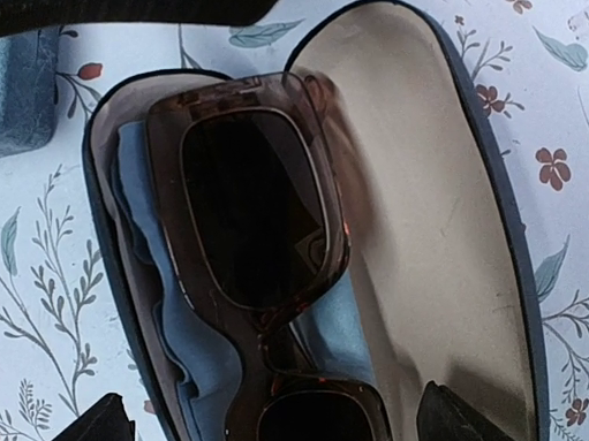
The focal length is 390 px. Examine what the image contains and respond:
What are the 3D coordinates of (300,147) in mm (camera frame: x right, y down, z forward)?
(2, -19, 99)

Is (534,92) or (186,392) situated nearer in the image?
(186,392)

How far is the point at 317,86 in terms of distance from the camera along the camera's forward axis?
10.8 centimetres

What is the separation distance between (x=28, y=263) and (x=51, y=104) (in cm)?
6.5

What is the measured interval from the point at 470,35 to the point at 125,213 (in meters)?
0.130

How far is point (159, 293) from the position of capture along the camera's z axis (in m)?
0.087

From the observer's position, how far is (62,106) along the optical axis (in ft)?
0.429

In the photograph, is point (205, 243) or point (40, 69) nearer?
point (205, 243)

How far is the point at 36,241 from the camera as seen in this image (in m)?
0.132

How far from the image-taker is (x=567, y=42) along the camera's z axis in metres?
0.123

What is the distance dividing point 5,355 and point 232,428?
0.120 meters

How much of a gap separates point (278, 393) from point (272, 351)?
0.037 feet

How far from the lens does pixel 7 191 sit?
13.3 centimetres

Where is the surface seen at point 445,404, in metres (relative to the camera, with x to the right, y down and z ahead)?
(0.038, 0.045, 0.085)

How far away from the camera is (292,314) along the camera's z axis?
0.312ft

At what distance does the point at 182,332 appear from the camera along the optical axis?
3.49 inches

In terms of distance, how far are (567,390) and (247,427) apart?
13.1 cm

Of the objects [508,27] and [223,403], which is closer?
[223,403]

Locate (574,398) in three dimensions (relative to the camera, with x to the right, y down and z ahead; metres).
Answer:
(0.119, 0.075, 0.126)

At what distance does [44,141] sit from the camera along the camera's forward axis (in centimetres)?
12.8

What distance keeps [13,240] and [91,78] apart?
0.074m
